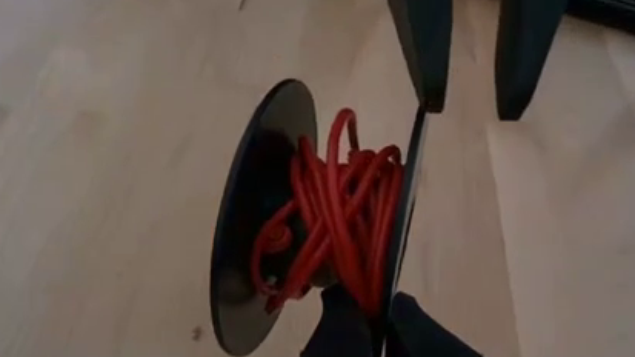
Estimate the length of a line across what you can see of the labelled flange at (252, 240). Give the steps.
Real span ~ 6.2 cm
Opposite edges: (229, 353), (287, 81)
Span in pixels = sqrt((287 - 229)**2 + (353 - 81)**2) = 278 px
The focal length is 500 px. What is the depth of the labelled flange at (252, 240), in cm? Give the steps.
Distance = focal length * real span / span in pixels = 500 * 6.2 / 278 = 11.2 cm
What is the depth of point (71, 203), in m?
0.217
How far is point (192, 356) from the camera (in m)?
0.192
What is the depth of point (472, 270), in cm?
24.8
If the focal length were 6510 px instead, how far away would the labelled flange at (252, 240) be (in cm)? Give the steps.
Distance = focal length * real span / span in pixels = 6510 * 6.2 / 278 = 145.2 cm
